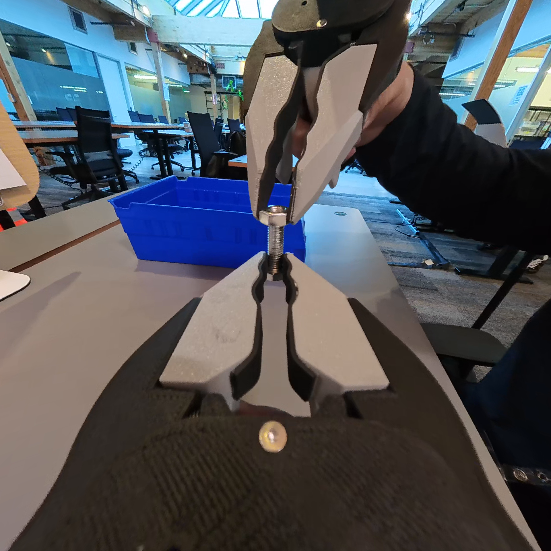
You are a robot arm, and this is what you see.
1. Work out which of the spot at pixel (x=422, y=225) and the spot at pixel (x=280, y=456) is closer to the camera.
the spot at pixel (x=280, y=456)
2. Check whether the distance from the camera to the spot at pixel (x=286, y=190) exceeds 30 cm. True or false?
true
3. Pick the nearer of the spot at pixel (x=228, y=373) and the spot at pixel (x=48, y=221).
the spot at pixel (x=228, y=373)
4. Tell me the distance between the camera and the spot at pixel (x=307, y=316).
8.6 cm
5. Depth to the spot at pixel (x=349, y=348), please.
7.4 cm
